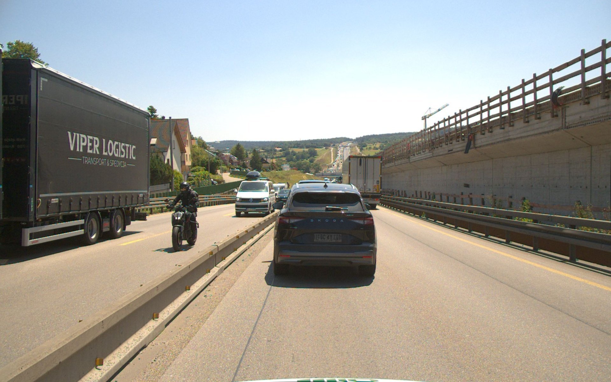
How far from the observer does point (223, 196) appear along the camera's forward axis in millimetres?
51171

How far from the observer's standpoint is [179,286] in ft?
21.3

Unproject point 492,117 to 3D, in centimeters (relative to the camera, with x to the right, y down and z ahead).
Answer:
(896, -329, 2526)

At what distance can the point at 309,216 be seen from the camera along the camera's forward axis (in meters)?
8.21

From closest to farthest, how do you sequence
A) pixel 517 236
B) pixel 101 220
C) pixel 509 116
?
pixel 101 220 → pixel 517 236 → pixel 509 116

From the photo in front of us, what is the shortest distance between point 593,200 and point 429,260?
10458mm

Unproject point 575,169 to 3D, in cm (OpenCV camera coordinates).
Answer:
(1014, -66, 1966)

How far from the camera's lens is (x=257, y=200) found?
28.6 metres

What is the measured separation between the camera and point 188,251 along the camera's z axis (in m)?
12.7

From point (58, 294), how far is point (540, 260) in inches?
383

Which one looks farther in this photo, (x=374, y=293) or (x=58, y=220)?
(x=58, y=220)

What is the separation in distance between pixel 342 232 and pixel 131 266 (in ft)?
15.3

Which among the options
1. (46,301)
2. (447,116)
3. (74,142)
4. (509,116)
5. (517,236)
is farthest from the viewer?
(447,116)

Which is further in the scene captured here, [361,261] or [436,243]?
[436,243]

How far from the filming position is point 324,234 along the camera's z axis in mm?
8201

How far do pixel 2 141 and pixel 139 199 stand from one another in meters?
7.65

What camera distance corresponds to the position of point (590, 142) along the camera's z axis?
18.3 metres

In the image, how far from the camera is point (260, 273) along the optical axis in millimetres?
9258

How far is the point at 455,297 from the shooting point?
7375 mm

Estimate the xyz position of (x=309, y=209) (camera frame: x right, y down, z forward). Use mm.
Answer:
(-15, 324, 8244)

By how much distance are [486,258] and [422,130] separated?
30.5 m

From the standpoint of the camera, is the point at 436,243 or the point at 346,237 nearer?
the point at 346,237

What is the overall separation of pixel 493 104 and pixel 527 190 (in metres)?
4.24
